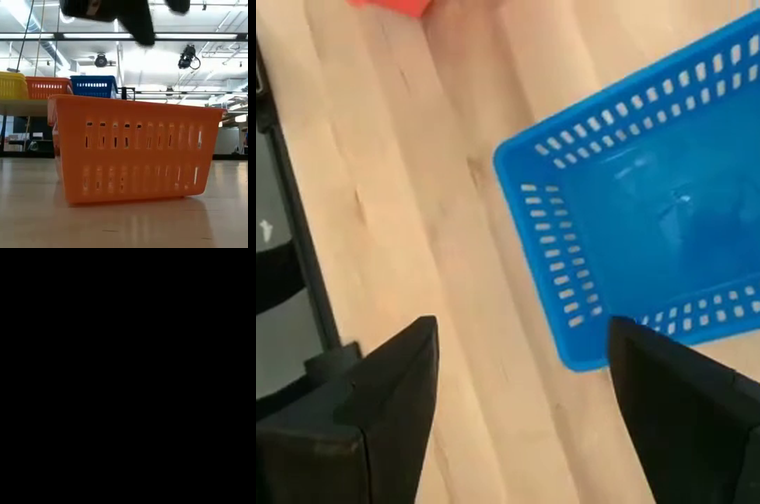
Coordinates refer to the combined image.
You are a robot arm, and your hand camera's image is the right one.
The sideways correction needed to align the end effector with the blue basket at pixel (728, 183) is 4.3 in right.
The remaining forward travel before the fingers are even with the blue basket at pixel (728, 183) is 5.0 in.
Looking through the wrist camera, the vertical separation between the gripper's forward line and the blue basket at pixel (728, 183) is 0.4 in up.
